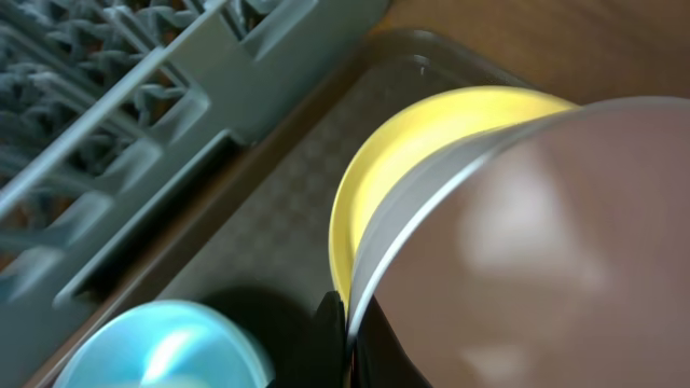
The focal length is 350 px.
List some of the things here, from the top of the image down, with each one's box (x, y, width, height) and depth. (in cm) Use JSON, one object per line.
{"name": "gray dish rack", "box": [0, 0, 387, 387], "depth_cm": 16.4}
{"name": "dark brown tray", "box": [26, 30, 503, 357], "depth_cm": 23.8}
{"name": "yellow plate", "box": [329, 86, 247, 223], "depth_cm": 22.8}
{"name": "light blue cup", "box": [55, 301, 219, 87], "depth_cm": 21.4}

